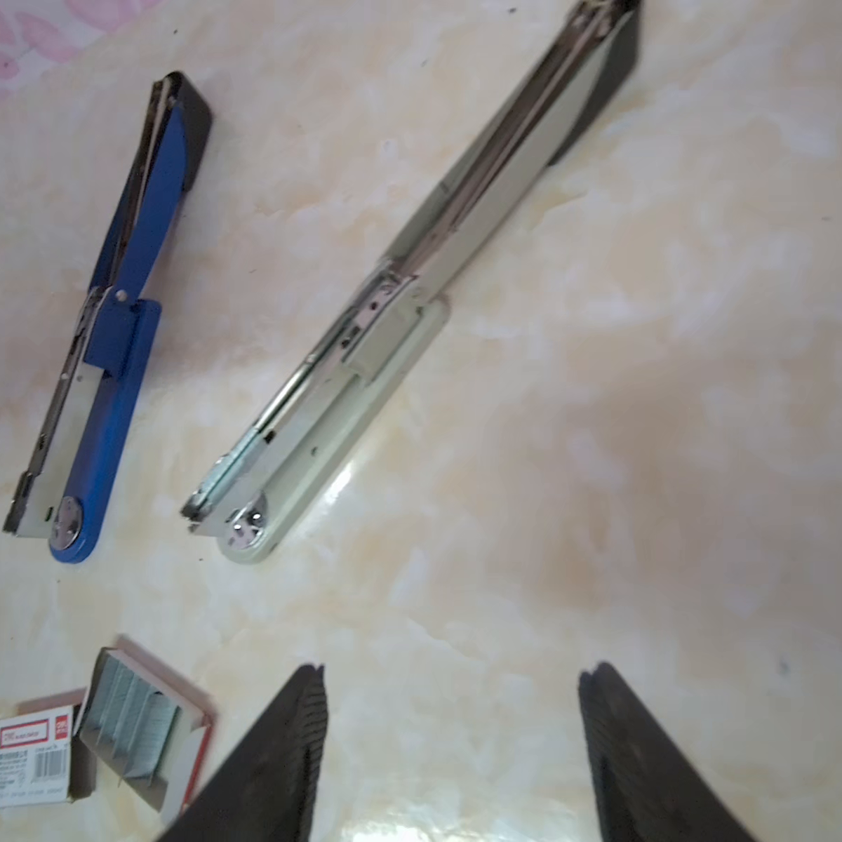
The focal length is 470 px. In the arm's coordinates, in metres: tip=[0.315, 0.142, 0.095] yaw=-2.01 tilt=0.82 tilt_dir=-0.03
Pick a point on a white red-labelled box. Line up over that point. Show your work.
White red-labelled box: pixel (31, 758)
Going straight down, the gripper lands at: (538, 631)
Error right in the picture ≈ -0.264 m
Error up in the picture ≈ -0.068 m
Picture right, in the arm's axes = (cos(yaw), sin(yaw)) = (cos(-2.01), sin(-2.01)) = (-0.425, -0.905)
Picture up, in the arm's axes = (-sin(yaw), cos(yaw)) = (0.905, -0.425)
Move = error right · picture right + error up · picture up = -0.264 · (-0.425, -0.905) + (-0.068) · (0.905, -0.425) = (0.051, 0.268) m
Target = tip + move = (0.315, 0.142) + (0.051, 0.268) = (0.366, 0.410) m
Distance to move = √(0.051² + 0.268²) = 0.273 m
Already lined up (within 0.02 m)? 0.273 ≥ 0.02, so no
